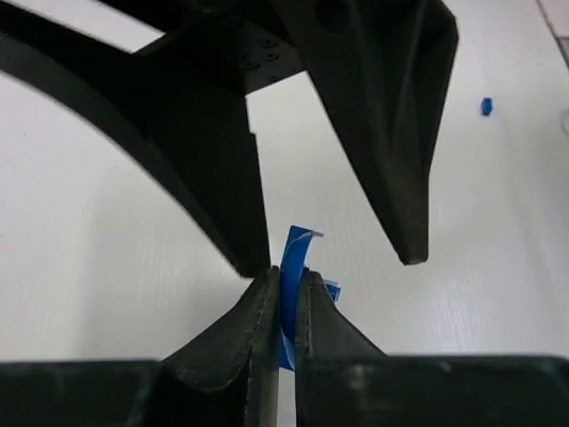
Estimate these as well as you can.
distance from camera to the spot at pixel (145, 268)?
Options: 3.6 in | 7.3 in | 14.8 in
14.8 in
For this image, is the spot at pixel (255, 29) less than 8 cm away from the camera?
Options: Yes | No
No
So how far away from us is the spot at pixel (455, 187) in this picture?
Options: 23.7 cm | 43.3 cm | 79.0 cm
43.3 cm
